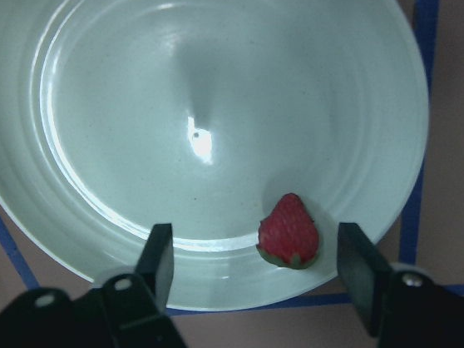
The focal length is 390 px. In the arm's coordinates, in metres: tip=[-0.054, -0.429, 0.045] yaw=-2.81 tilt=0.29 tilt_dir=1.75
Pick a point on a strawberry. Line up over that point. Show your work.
Strawberry: pixel (288, 237)
Going straight down, the gripper lands at: (255, 181)
Gap right in the picture ≈ 0.016 m
Gap up in the picture ≈ -0.018 m
Picture right, in the arm's axes = (cos(yaw), sin(yaw)) = (cos(-2.81), sin(-2.81)) = (-0.946, -0.326)
Picture up, in the arm's axes = (-sin(yaw), cos(yaw)) = (0.326, -0.946)
Move = gap right × picture right + gap up × picture up = 0.016 × (-0.946, -0.326) + (-0.018) × (0.326, -0.946) = (-0.021, 0.012) m
New position = tip + move = (-0.054, -0.429) + (-0.021, 0.012) = (-0.075, -0.417) m
Length of the move = √((-0.021)² + 0.012²) = 0.024 m
Lined up before the move (within 0.02 m)? 0.024 ≥ 0.02, so no
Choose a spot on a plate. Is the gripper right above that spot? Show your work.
Plate: pixel (183, 87)
Going straight down, the gripper lands at: (255, 181)
Gap right in the picture ≈ -0.033 m
Gap up in the picture ≈ 0.051 m
Picture right, in the arm's axes = (cos(yaw), sin(yaw)) = (cos(-2.81), sin(-2.81)) = (-0.946, -0.326)
Picture up, in the arm's axes = (-sin(yaw), cos(yaw)) = (0.326, -0.946)
Move = gap right × picture right + gap up × picture up = -0.033 × (-0.946, -0.326) + 0.051 × (0.326, -0.946) = (0.048, -0.037) m
New position = tip + move = (-0.054, -0.429) + (0.048, -0.037) = (-0.006, -0.466) m
Length of the move = √(0.048² + (-0.037)²) = 0.061 m
Lined up (within 0.02 m)? 0.061 ≥ 0.02, so no
